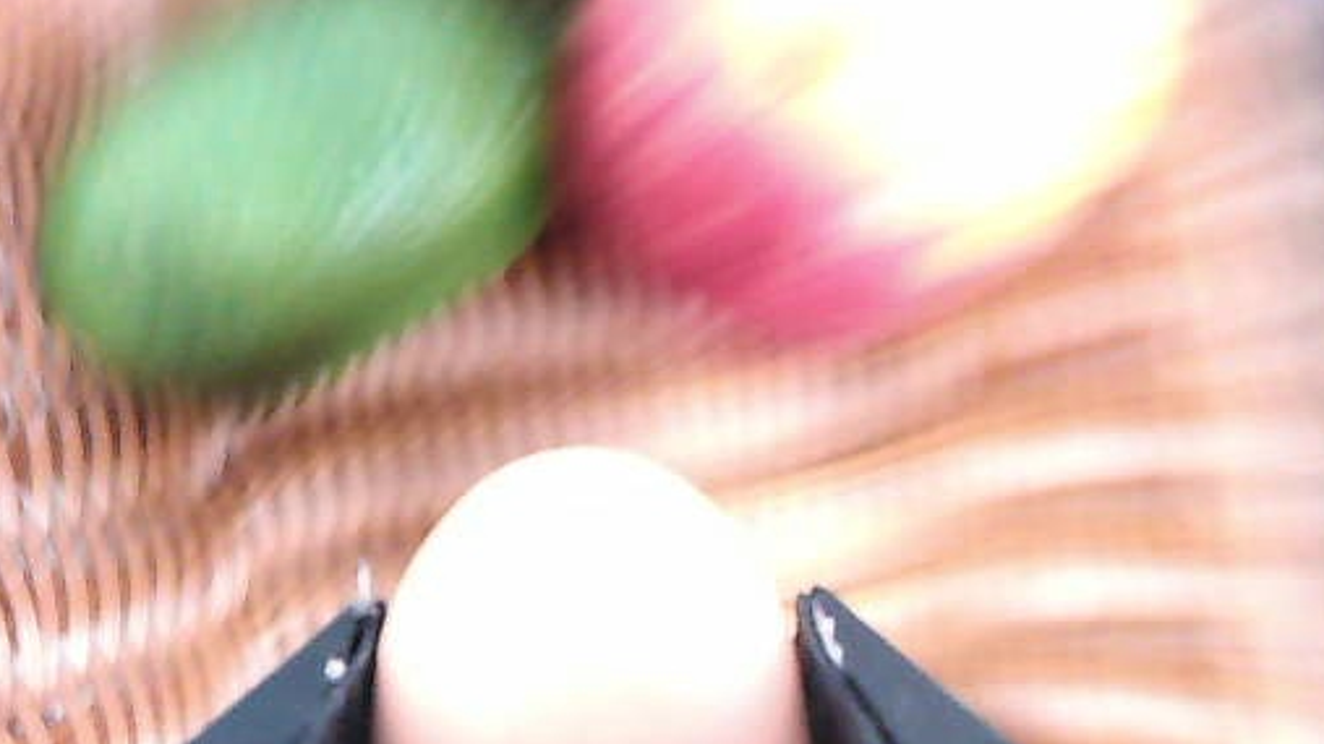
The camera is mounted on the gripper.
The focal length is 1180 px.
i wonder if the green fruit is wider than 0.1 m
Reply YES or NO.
NO
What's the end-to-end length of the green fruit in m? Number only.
0.083
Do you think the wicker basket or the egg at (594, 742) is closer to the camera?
egg
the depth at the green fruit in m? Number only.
0.159
